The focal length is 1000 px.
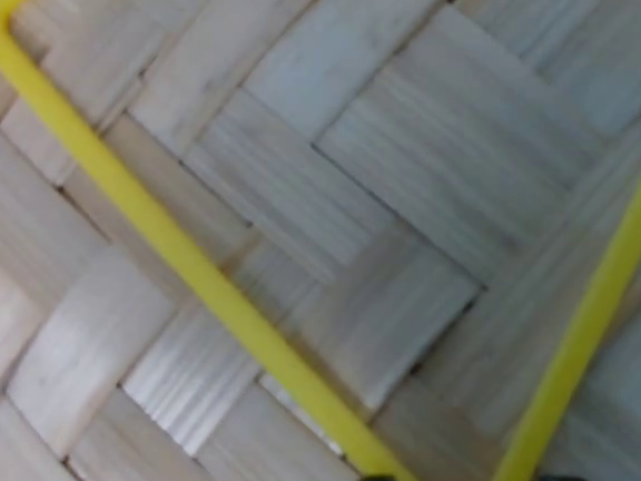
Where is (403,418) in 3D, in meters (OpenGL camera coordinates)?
(0.010, -0.021, -0.117)

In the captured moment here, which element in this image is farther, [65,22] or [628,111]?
[65,22]

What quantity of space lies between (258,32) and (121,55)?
0.018m

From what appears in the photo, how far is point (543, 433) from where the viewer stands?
0.113 meters

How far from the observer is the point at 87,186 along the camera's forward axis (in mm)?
132

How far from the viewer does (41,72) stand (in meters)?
0.135

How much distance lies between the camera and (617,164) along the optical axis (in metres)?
0.114

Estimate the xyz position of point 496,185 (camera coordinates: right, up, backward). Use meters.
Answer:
(0.020, 0.006, -0.116)

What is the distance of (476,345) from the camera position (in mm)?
116

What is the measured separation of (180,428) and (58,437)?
17 millimetres

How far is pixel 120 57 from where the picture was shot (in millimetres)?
130

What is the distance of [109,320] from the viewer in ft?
0.419

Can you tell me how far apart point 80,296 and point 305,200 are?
31 millimetres

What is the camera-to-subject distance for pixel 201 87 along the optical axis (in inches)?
4.96
